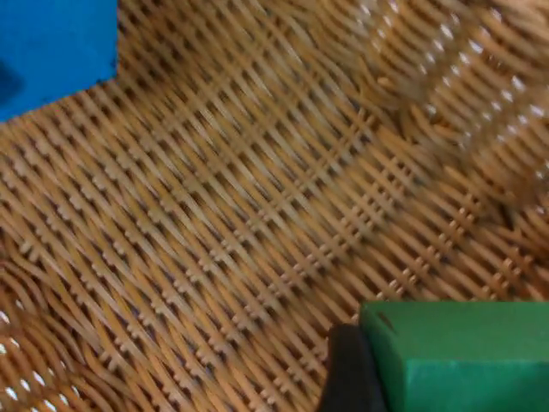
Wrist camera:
camera range to the surface at (539, 248) - 17.1 centimeters
the surface at (323, 274) depth (from camera) - 17.8 centimeters
the surface at (276, 203) z-depth - 18.4 centimeters
the surface at (276, 203)–the surface at (323, 274) distance - 3.0 centimeters
the surface at (468, 172) depth (from camera) - 17.7 centimeters
the surface at (129, 78) depth (from camera) - 19.7 centimeters
the surface at (413, 180) to the surface at (539, 248) dist - 4.5 centimeters
the surface at (413, 180) distance to camera - 18.2 centimeters
